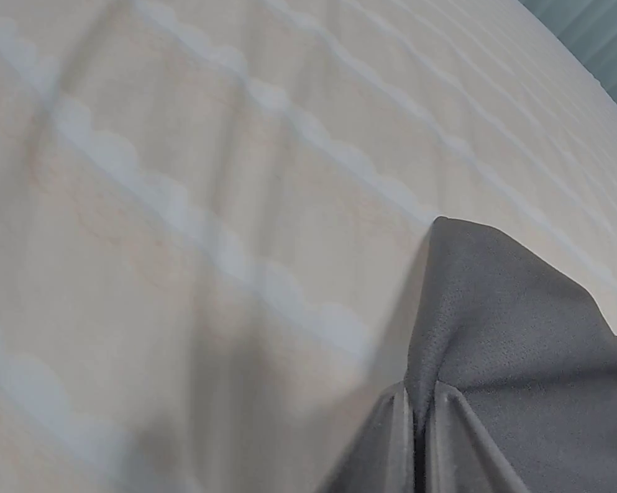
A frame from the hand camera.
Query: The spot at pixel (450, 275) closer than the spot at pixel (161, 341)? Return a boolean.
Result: False
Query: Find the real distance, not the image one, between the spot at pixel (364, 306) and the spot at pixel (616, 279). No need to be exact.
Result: 10 inches.
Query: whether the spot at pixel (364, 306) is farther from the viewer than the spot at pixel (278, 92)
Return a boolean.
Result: False
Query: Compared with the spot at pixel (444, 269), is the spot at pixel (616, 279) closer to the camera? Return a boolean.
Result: False
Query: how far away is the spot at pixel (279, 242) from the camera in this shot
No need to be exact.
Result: 5 inches.
